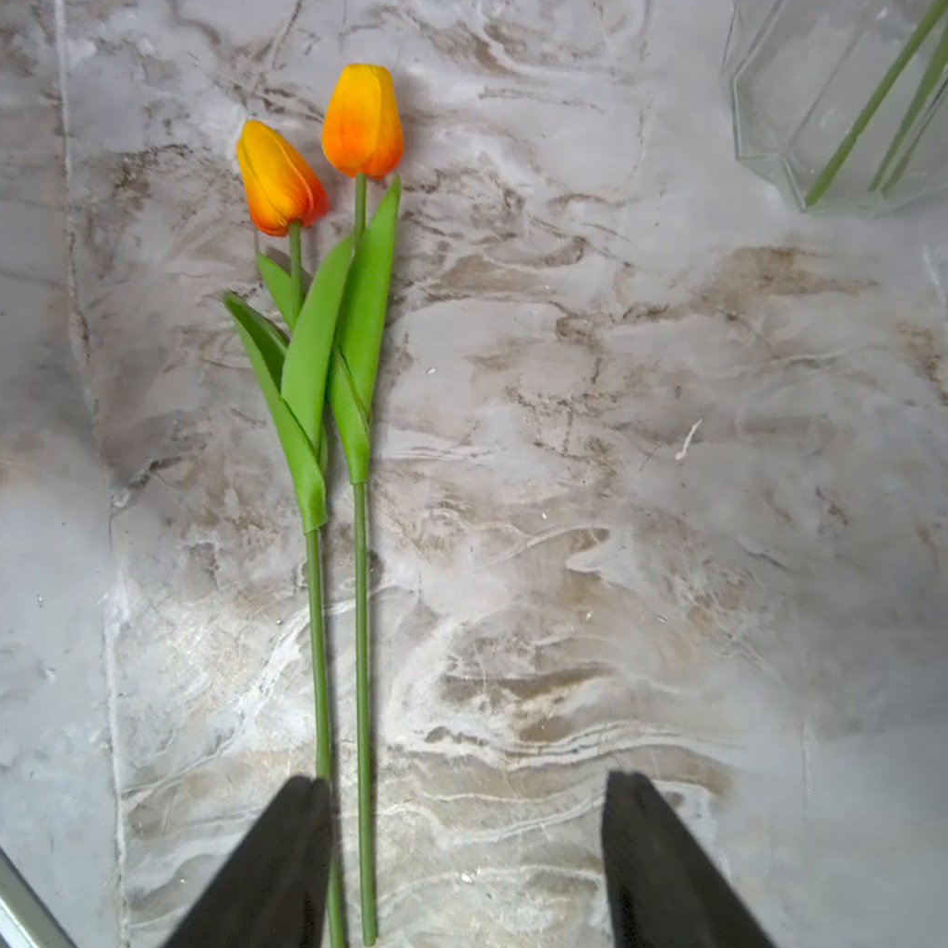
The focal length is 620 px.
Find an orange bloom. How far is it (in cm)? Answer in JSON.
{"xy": [282, 188], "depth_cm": 26.2}
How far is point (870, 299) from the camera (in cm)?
24.9
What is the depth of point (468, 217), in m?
0.282
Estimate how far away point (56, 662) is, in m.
0.277
